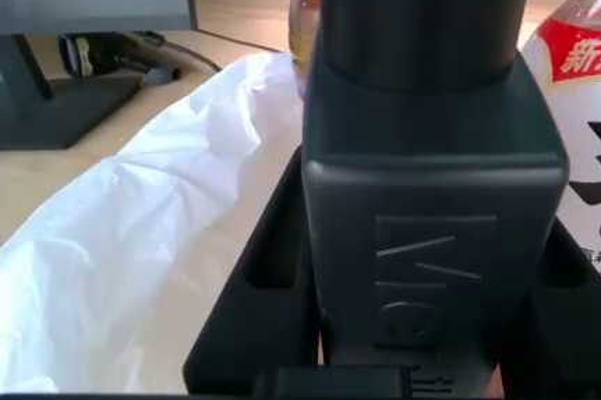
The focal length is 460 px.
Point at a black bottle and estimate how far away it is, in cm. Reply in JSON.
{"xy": [434, 155], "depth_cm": 5.7}
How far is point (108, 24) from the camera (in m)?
0.45
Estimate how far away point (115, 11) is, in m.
0.45
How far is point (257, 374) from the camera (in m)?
0.06
